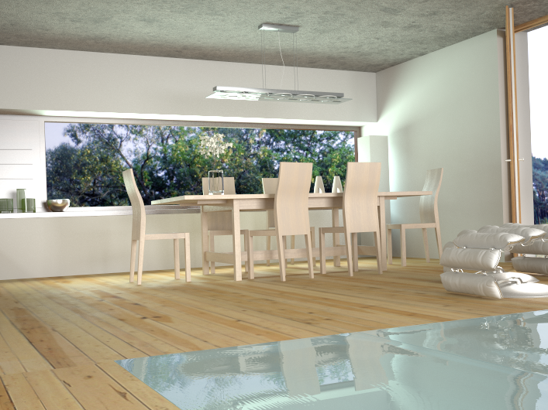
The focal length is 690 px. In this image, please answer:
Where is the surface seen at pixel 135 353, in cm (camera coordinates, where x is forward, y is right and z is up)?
(274, -56, -60)

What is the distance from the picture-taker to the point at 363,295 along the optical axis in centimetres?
454

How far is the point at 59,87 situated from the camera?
7.39 metres

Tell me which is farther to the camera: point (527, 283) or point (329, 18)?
point (329, 18)

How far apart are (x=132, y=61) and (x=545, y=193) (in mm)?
16867

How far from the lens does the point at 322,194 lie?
20.5 ft

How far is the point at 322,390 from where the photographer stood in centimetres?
206

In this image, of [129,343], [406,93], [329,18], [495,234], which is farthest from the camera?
[406,93]

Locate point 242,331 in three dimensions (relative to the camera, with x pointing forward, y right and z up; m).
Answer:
(3.22, -0.15, -0.60)

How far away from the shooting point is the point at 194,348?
2816mm

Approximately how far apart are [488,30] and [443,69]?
0.80 m

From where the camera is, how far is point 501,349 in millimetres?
2604

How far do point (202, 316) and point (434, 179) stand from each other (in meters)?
4.27

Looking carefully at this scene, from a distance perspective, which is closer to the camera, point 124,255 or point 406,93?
point 124,255

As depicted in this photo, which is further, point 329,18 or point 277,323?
point 329,18

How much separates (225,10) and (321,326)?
3.87 m

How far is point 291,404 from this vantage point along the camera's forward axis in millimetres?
1911

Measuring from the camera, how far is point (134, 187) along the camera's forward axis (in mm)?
5958

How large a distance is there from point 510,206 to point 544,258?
184cm

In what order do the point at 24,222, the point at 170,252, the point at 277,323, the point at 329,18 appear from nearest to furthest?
the point at 277,323, the point at 329,18, the point at 24,222, the point at 170,252

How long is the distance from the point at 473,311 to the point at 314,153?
5773 millimetres

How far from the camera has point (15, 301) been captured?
4.90 meters

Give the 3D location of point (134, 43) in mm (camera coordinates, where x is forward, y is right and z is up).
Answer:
(7298, -1480, 1713)
